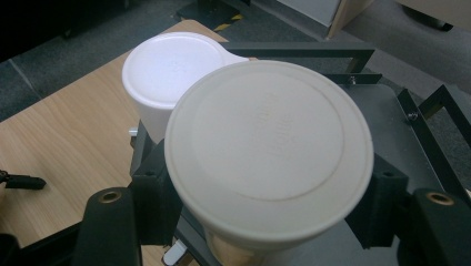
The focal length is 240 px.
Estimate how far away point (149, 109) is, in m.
0.116
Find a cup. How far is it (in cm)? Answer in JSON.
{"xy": [269, 152], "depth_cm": 6.9}
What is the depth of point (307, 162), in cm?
6.8
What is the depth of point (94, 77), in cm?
45.3
